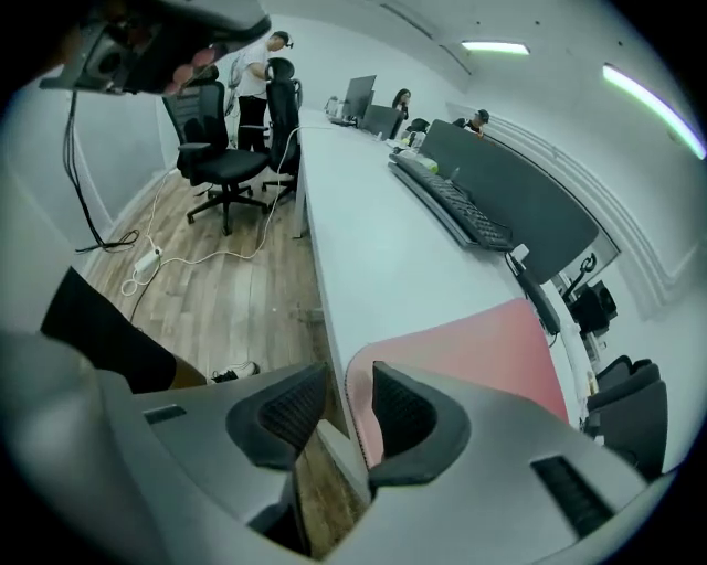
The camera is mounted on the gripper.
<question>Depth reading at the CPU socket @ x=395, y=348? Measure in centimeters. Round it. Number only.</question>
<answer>Not visible.</answer>
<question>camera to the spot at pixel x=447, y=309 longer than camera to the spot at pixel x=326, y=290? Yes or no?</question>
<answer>Yes.</answer>
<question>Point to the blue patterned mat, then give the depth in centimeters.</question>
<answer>Not in this picture.</answer>
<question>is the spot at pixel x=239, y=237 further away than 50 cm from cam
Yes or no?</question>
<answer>Yes.</answer>
